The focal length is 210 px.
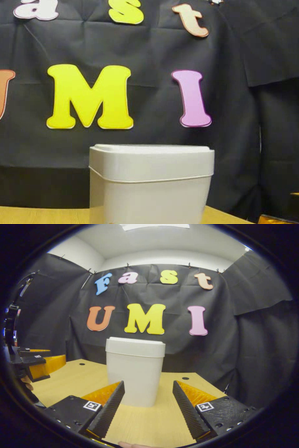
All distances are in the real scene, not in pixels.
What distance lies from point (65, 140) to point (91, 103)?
0.19 meters

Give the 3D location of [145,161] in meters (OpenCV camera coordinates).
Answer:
(-0.004, 0.069, 0.259)

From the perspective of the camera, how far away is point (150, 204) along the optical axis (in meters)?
0.26

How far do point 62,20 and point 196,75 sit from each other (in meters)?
0.66

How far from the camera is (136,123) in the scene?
0.82m

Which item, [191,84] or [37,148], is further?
[191,84]

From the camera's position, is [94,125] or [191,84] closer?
[94,125]

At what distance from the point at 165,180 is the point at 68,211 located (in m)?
0.52

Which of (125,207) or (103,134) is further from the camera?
(103,134)

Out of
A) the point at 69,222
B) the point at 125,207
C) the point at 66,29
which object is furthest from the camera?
the point at 66,29

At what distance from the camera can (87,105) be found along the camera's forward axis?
2.485 ft

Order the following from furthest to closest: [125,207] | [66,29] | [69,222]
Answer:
1. [66,29]
2. [69,222]
3. [125,207]

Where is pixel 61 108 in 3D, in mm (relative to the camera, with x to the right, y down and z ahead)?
(-316, -16, 711)

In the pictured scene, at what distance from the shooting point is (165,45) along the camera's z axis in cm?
96.1

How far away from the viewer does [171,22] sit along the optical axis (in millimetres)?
1032

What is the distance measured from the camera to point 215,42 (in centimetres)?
104.8

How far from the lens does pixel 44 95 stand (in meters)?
0.70

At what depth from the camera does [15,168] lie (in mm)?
578

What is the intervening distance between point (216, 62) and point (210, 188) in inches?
25.83

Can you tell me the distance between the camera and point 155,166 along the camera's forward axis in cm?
26.2

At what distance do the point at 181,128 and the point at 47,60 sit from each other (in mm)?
626

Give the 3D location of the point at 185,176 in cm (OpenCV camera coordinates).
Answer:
(5.6, 9.6, 28.1)

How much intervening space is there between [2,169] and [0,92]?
0.34 meters
